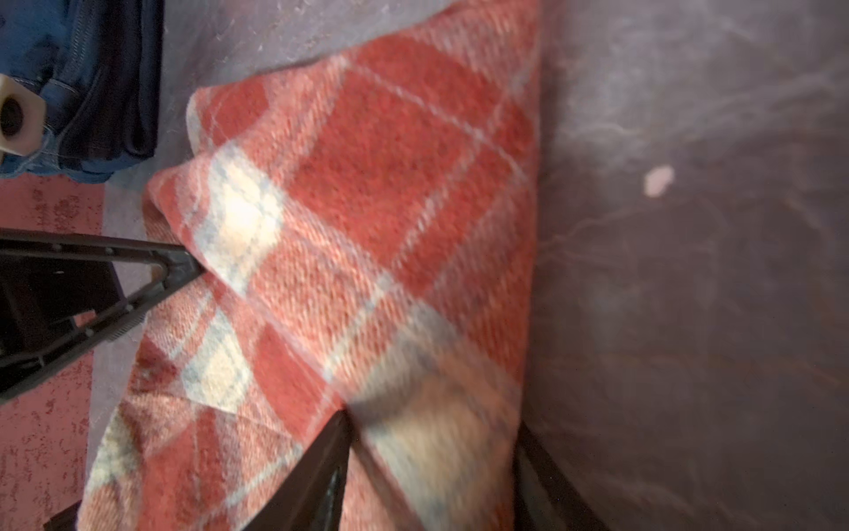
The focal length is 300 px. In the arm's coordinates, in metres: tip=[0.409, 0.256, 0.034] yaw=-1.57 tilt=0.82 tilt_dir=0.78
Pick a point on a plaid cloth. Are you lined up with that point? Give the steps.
Plaid cloth: pixel (349, 203)
Where the gripper would land if it went straight down: (415, 428)
Gap right in the image ≈ -0.004 m
Gap up in the image ≈ 0.063 m
Image right, in the arm's axes = (cos(yaw), sin(yaw)) = (cos(-1.57), sin(-1.57)) = (0.001, -1.000)
Image up, in the arm's axes = (-sin(yaw), cos(yaw)) = (1.000, 0.001)
Move = gap right × image right + gap up × image up = -0.004 × (0.001, -1.000) + 0.063 × (1.000, 0.001) = (0.063, 0.004) m
New position = tip + move = (0.409, 0.256) + (0.063, 0.004) = (0.472, 0.260) m
Length of the move = √(0.063² + 0.004²) = 0.063 m
Lined up (within 0.02 m)? 0.063 ≥ 0.02, so no
